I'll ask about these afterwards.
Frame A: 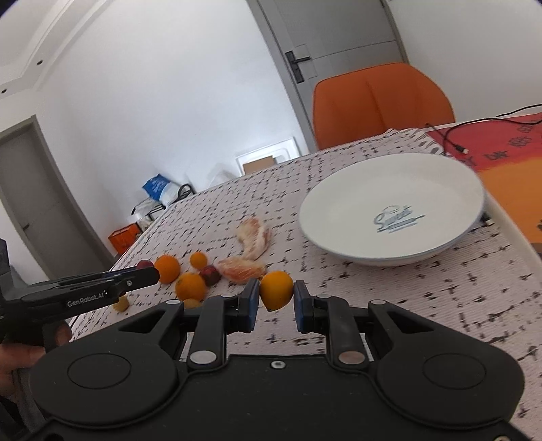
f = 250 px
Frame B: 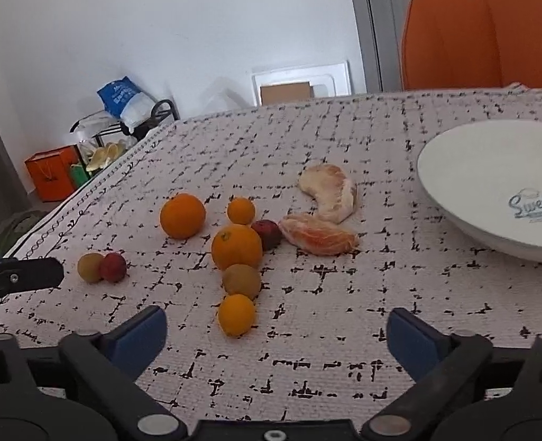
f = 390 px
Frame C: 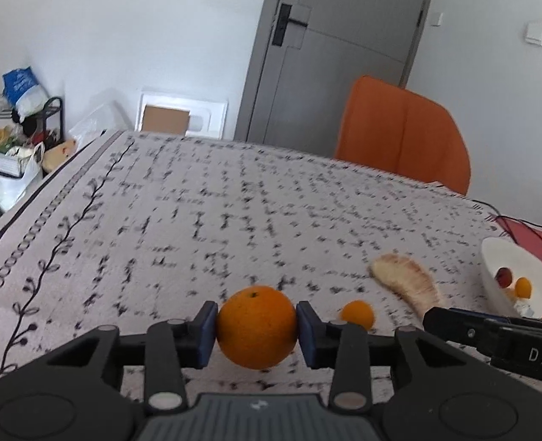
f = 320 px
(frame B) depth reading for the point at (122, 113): 1876 mm.
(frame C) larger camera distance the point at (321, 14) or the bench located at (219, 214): The point at (321, 14).
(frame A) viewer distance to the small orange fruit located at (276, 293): 124 mm.
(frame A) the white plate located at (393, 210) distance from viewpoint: 268 mm.
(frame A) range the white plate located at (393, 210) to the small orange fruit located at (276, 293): 202 mm.
